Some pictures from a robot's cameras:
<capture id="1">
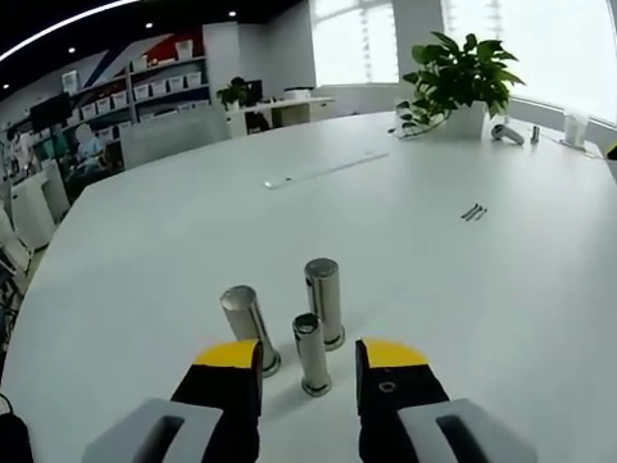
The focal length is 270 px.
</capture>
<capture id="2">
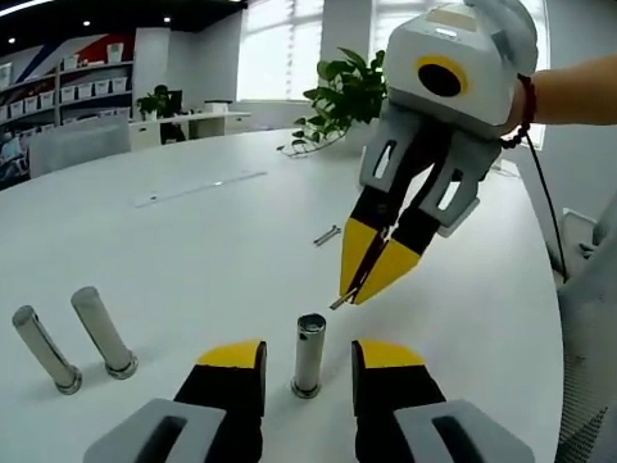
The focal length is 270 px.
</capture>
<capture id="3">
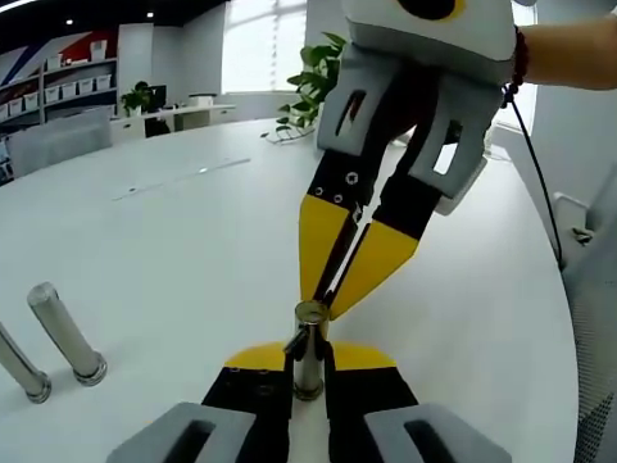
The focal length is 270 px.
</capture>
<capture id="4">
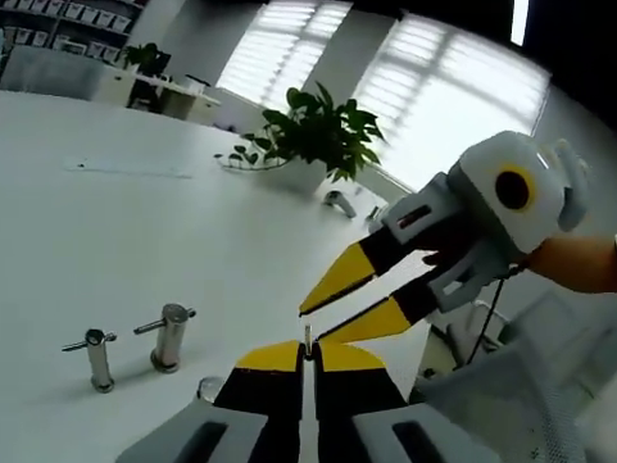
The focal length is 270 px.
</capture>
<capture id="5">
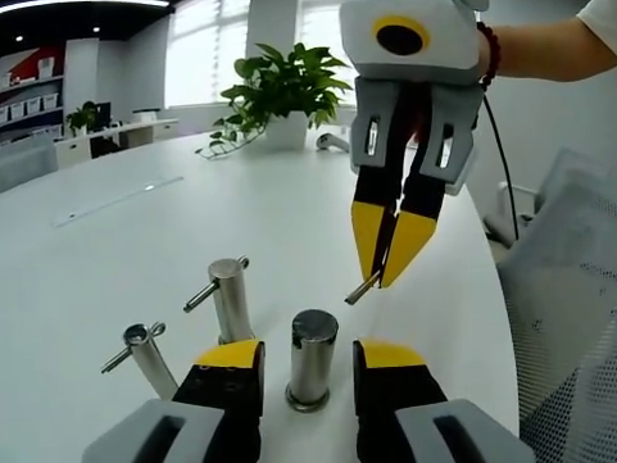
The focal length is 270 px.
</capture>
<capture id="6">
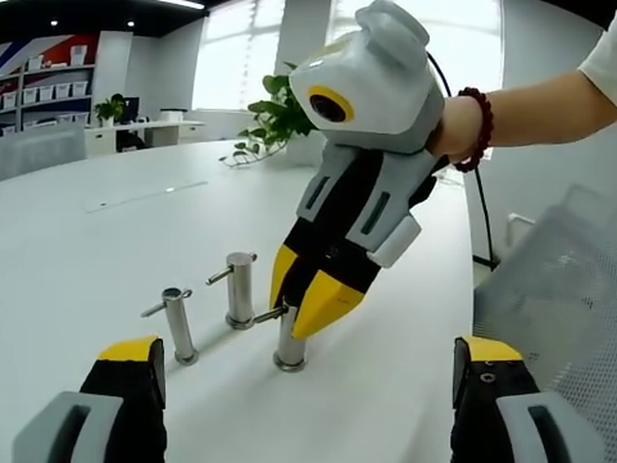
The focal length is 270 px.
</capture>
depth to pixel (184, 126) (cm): 284.7
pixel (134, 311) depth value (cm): 20.6
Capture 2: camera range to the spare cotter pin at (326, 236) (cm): 33.0
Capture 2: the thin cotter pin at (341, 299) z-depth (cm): 16.3
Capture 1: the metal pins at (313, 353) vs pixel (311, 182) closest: metal pins at (313, 353)
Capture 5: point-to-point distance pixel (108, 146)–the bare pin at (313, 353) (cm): 435.3
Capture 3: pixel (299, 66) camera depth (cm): 278.5
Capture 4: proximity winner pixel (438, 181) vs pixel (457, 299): pixel (457, 299)
